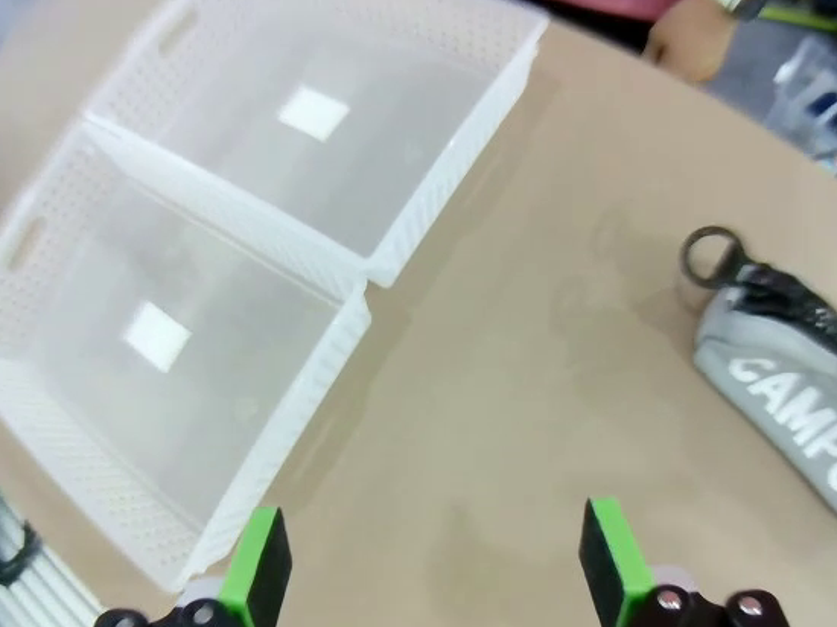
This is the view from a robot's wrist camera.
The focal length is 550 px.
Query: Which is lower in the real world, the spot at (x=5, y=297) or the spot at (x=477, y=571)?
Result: the spot at (x=477, y=571)
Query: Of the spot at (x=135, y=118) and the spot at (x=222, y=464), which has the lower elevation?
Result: the spot at (x=222, y=464)
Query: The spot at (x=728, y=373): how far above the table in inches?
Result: approximately 0.8 inches
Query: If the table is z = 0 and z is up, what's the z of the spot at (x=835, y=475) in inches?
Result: approximately 1.1 inches
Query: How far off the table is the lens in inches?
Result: approximately 13.7 inches
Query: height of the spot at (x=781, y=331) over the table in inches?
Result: approximately 3.1 inches
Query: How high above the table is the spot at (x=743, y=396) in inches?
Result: approximately 0.7 inches
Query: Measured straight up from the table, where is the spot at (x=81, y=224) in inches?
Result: approximately 0.6 inches
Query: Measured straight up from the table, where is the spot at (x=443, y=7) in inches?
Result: approximately 2.0 inches
